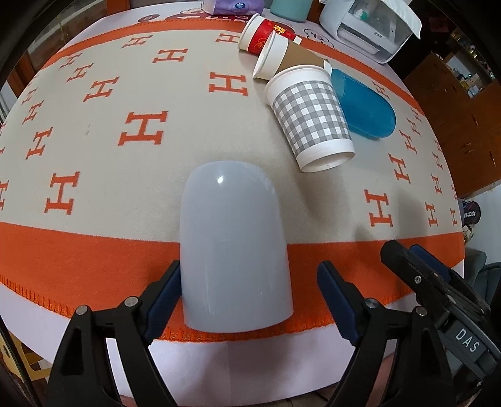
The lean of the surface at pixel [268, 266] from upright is 71°.
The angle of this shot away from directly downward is 22°.
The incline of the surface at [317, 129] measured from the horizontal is 43°.
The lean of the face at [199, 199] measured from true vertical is 58°.
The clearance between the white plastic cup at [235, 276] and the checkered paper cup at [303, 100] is 4.3 centimetres.
